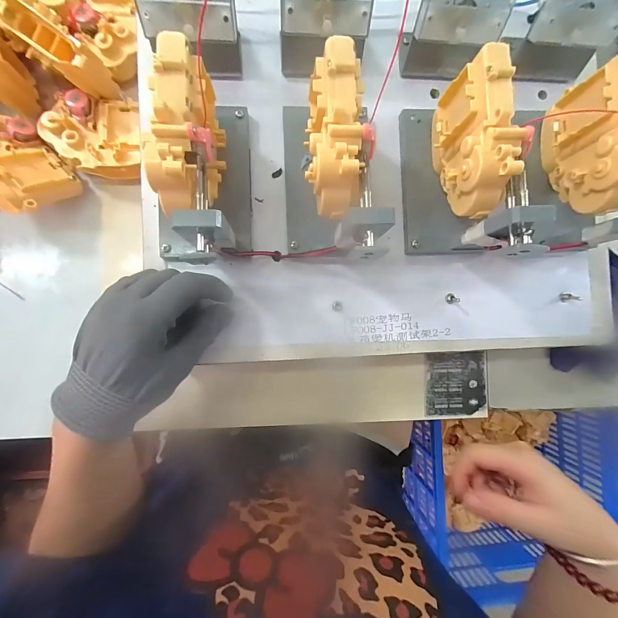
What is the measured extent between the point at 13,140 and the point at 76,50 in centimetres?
9.8

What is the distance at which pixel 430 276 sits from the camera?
0.864 ft

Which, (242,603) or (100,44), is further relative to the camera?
(100,44)

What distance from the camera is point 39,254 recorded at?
0.306m

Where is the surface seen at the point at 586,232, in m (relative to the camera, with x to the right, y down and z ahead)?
(0.212, -0.058, 0.238)

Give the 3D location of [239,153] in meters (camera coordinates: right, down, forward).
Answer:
(-0.056, -0.125, 0.251)

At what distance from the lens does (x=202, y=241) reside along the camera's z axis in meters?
0.178

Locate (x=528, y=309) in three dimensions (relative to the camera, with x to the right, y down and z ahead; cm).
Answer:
(19.0, 0.1, 27.0)

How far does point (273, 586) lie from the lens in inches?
6.87

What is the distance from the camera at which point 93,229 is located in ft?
1.022

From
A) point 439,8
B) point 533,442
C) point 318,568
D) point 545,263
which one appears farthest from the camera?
point 533,442

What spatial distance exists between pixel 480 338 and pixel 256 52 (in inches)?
11.95

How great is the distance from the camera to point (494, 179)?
0.194 m

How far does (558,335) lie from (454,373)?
9.9 centimetres

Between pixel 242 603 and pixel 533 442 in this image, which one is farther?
pixel 533 442

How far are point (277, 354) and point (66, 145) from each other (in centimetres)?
26.6

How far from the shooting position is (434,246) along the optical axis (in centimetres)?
26.3

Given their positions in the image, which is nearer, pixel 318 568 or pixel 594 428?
pixel 318 568

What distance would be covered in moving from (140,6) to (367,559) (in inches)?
15.41

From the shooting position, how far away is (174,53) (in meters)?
0.173

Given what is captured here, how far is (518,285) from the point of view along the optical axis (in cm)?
26.9

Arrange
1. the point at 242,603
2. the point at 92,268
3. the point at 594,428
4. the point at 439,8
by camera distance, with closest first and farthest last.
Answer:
the point at 242,603, the point at 439,8, the point at 92,268, the point at 594,428

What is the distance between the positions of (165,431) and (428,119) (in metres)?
0.354
